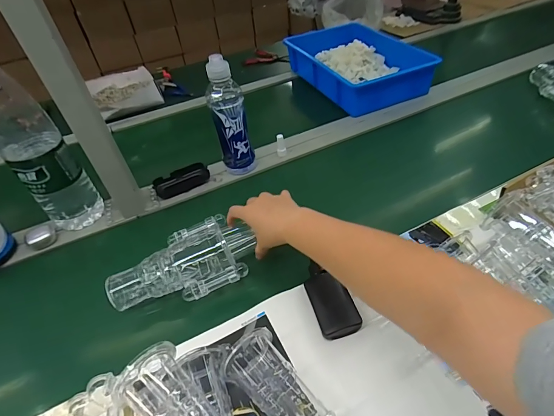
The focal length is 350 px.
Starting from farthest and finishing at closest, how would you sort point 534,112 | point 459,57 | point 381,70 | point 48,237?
point 459,57
point 381,70
point 534,112
point 48,237

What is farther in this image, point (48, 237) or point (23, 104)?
point (48, 237)

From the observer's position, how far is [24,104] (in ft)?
1.846

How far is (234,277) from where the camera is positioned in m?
0.516

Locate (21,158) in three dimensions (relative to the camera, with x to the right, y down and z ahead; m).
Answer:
(-0.402, -0.078, 0.580)

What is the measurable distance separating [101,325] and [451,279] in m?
0.761

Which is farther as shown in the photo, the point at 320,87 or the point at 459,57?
the point at 459,57

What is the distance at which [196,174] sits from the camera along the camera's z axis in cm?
74.2

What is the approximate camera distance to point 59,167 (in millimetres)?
601

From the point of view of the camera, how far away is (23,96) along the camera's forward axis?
55.6cm

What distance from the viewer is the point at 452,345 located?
10.61 inches

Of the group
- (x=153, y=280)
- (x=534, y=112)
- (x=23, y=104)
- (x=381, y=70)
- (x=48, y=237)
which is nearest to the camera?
(x=153, y=280)

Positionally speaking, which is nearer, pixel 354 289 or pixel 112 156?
pixel 354 289

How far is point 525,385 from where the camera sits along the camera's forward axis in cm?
21.4

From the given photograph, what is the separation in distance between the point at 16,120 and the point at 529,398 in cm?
70.2

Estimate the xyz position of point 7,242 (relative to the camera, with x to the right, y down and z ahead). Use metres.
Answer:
(-0.469, 0.060, 0.643)

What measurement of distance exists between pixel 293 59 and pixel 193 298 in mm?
835

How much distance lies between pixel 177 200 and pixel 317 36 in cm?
75.7

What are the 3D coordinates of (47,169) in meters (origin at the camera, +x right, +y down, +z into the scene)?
(-0.371, -0.062, 0.593)

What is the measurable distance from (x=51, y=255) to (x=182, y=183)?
27.8 cm

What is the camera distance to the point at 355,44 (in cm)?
107.2

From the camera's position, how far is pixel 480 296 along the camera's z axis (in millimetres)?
256

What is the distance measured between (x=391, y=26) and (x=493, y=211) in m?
1.208
